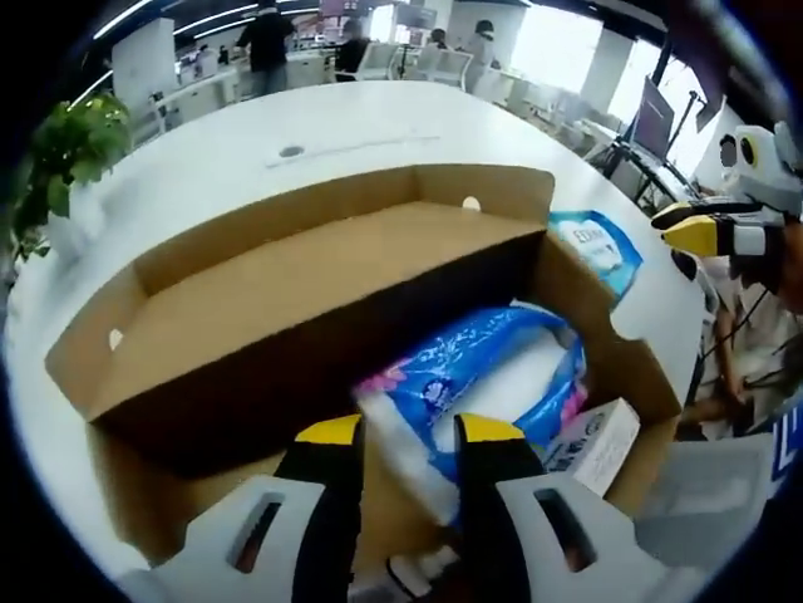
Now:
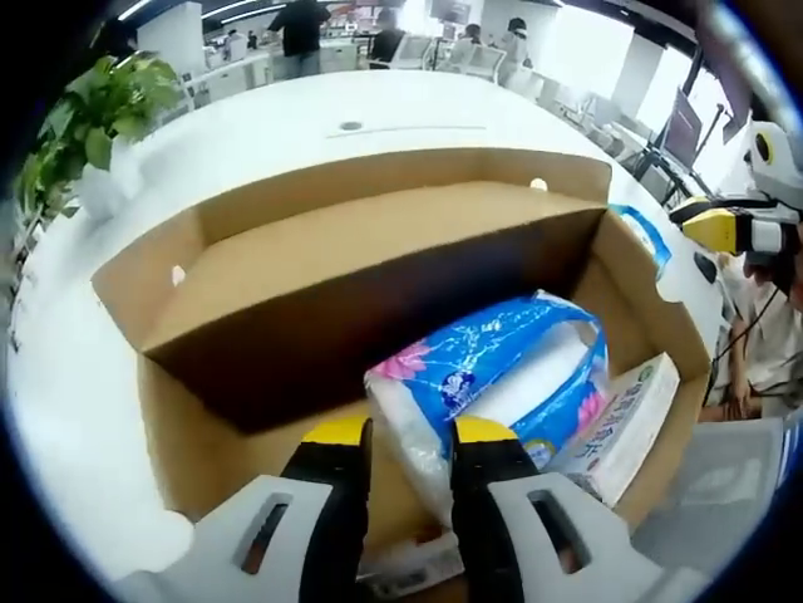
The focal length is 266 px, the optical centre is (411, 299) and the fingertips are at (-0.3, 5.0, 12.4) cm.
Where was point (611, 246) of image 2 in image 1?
[558, 270]
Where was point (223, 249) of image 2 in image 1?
[163, 302]
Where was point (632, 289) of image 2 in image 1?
[589, 314]
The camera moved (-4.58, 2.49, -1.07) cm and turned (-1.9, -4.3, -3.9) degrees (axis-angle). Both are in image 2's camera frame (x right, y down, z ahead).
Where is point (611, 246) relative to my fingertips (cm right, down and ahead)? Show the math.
Match in image 1: (558, 270)
Lens distortion: too large to triangulate
Estimated depth ~ 15.8 cm
Right of the camera ~ 15.4 cm
Down from the camera ~ -4.0 cm
From the fingertips = (right, down, depth) - fingertips = (15.4, -4.0, 15.8) - (-0.3, 5.0, 12.4) = (15.7, -9.0, 3.4) cm
Between the fingers? no
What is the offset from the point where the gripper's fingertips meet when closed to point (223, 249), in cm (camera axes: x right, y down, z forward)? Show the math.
Match in image 1: (163, 302)
Lens distortion: too large to triangulate
Estimated depth ~ 15.2 cm
Right of the camera ~ -13.3 cm
Down from the camera ~ -3.5 cm
From the fingertips = (right, down, depth) - fingertips = (-13.3, -3.5, 15.2) - (-0.3, 5.0, 12.4) = (-13.0, -8.5, 2.8) cm
Between the fingers? no
